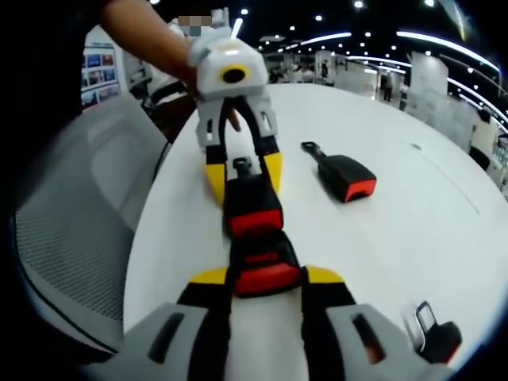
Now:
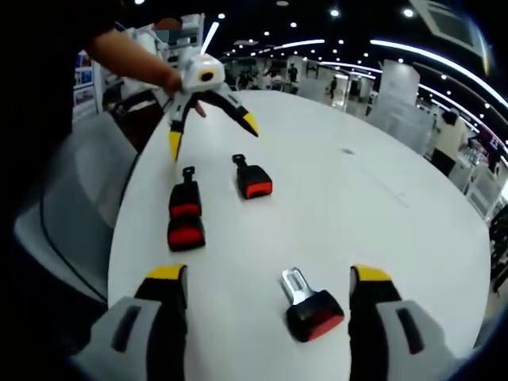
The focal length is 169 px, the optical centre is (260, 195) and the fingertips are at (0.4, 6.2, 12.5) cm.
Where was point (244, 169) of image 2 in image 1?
[327, 160]
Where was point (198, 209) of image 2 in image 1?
[279, 217]
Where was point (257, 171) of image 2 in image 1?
[347, 163]
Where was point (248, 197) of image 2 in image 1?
[347, 199]
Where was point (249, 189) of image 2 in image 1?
[351, 188]
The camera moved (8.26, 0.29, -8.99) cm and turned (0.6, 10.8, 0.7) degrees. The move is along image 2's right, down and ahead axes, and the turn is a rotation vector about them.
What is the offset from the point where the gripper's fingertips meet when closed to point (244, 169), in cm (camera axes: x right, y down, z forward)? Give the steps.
In image 1: (327, 160)
Lens distortion: too large to triangulate
Estimated depth ≈ 30.1 cm
Right of the camera = (x - centre x) · depth / focal length = (244 - 260) · 30.1 / 169 = -2.8 cm
Down from the camera = (y - centre y) · depth / focal length = (169 - 195) · 30.1 / 169 = -4.6 cm
From the fingertips = (right, down, depth) - fingertips = (-2.8, -4.6, 30.1) - (0.4, 6.2, 12.5) = (-3.2, -10.8, 17.6) cm
Is that point where the fingertips would close? no
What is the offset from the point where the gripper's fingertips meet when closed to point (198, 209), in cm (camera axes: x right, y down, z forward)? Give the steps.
In image 1: (279, 217)
Lens distortion: too large to triangulate
Estimated depth ≈ 23.3 cm
Right of the camera ≈ -9.1 cm
Down from the camera ≈ 2.1 cm
From the fingertips = (right, down, depth) - fingertips = (-9.1, 2.1, 23.3) - (0.4, 6.2, 12.5) = (-9.5, -4.1, 10.8) cm
Is that point where the fingertips would close? no
